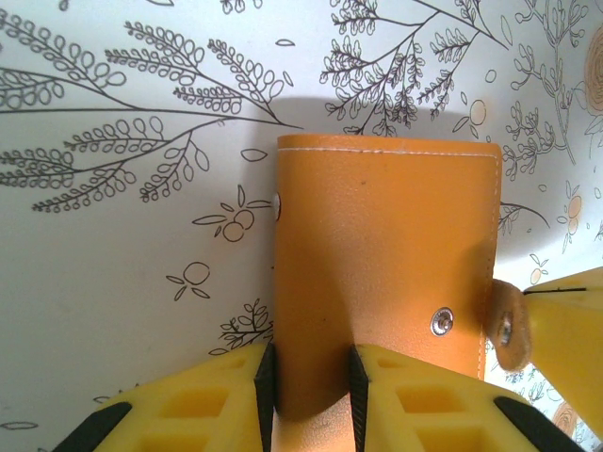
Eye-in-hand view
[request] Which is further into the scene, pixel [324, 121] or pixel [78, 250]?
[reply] pixel [324, 121]
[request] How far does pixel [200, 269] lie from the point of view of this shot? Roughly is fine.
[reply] 0.09 m
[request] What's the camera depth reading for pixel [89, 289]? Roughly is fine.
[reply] 0.07 m
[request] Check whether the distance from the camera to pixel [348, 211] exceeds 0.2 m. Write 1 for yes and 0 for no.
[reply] 0
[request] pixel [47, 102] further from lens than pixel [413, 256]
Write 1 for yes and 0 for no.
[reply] 0
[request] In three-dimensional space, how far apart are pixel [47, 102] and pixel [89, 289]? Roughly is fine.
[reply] 0.04 m
